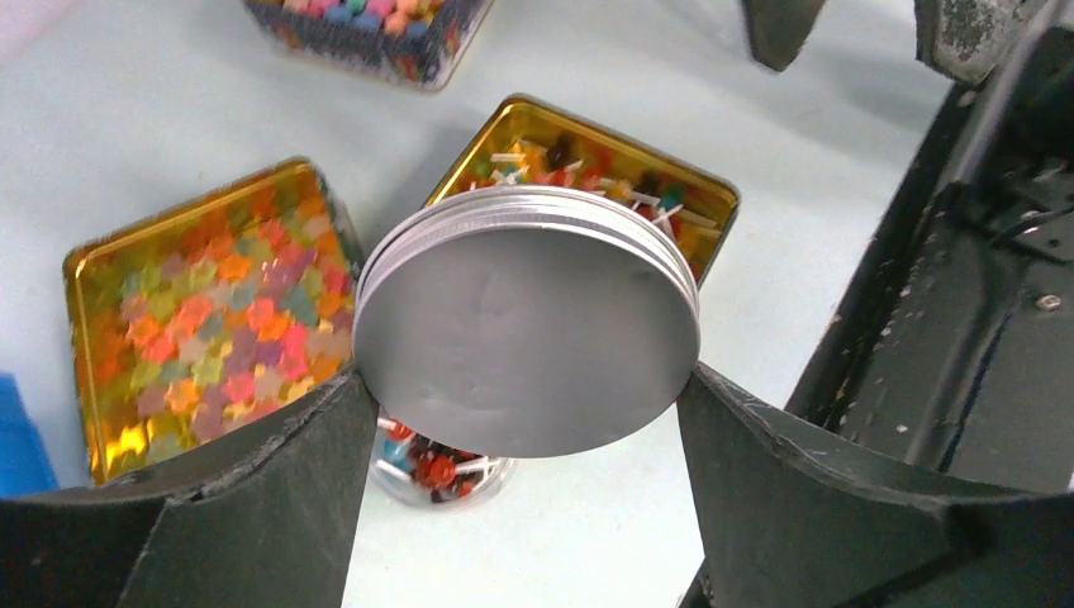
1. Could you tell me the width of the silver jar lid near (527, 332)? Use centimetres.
approximately 7.4 centimetres
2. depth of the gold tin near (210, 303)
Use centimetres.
approximately 37.3 centimetres
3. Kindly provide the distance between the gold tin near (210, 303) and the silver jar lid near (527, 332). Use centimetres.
approximately 33.9 centimetres
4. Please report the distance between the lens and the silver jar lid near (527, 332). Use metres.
approximately 0.120 metres
